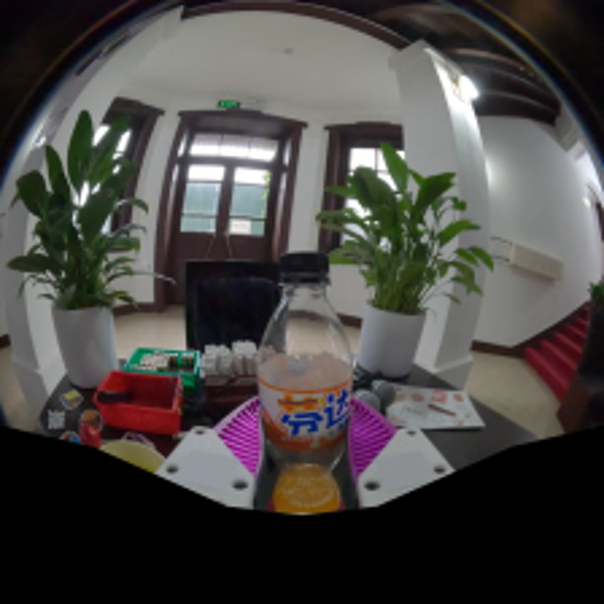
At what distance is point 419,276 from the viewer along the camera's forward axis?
0.464 metres

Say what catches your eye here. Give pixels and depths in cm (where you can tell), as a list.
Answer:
- clear plastic bottle (303, 378)
- red basket (138, 397): 30.3 cm
- dark chair (230, 303): 82.8 cm

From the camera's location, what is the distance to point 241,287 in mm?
840

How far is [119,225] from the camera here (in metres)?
2.397

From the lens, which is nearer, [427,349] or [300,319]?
[300,319]

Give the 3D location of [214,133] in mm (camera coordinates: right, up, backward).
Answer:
(-1428, 2677, -2842)

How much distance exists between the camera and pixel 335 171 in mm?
3046

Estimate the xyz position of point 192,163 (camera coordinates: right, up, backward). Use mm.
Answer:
(-1694, 2104, -2848)

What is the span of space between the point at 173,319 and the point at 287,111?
343.2 cm

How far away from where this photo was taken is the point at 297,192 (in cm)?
309.0

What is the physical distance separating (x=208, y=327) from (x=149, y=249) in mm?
2667

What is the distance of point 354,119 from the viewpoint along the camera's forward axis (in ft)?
8.992

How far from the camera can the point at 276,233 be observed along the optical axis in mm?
3199

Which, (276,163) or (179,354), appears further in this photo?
(276,163)

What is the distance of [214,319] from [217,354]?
455mm

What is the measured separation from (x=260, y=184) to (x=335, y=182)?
115.7 centimetres

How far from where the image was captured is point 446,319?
3.457ft

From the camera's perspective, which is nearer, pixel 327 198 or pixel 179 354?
pixel 179 354
